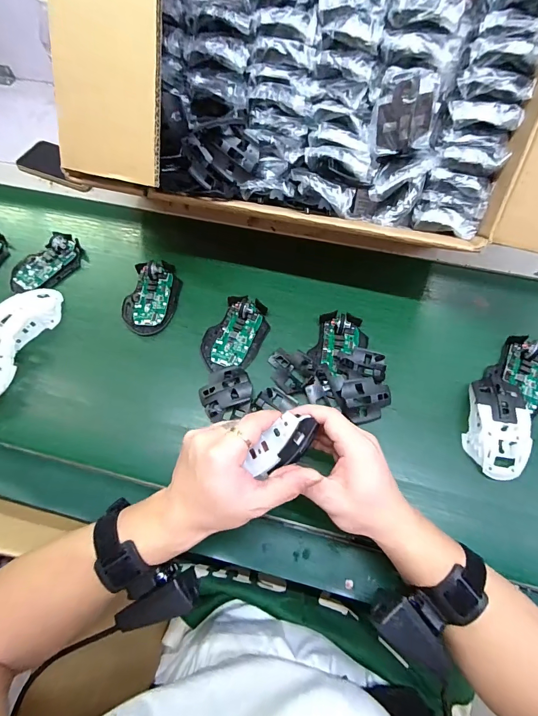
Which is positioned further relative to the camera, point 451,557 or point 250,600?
point 250,600

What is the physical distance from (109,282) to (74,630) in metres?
0.42

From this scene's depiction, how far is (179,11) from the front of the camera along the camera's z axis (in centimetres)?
38.1

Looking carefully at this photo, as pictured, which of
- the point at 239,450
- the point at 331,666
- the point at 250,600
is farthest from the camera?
the point at 250,600

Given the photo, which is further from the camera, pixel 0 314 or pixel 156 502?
pixel 0 314

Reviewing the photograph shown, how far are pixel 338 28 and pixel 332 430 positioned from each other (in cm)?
40.1

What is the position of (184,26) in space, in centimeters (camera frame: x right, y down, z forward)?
(-9.2, -36.0, 38.8)

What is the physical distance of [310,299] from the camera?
0.53 m

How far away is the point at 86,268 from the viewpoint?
54.5 cm

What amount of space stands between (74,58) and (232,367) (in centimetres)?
36.5

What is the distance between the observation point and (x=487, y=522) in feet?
1.28

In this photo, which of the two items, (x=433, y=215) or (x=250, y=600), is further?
(x=250, y=600)

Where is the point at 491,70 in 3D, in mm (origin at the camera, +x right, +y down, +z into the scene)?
(215, -278, 345)

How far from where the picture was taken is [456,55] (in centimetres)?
37.4

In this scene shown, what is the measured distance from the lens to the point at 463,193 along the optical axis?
1.308 feet

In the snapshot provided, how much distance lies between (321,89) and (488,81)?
0.16 meters

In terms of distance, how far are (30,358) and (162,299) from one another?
0.19 m

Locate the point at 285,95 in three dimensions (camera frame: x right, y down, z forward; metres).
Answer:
(0.018, -0.285, 0.389)

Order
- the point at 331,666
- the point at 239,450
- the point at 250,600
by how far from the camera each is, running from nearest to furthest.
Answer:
the point at 239,450 → the point at 331,666 → the point at 250,600

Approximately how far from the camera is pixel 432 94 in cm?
35.2

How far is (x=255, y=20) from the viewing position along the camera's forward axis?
1.230ft

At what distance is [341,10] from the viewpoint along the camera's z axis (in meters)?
0.36
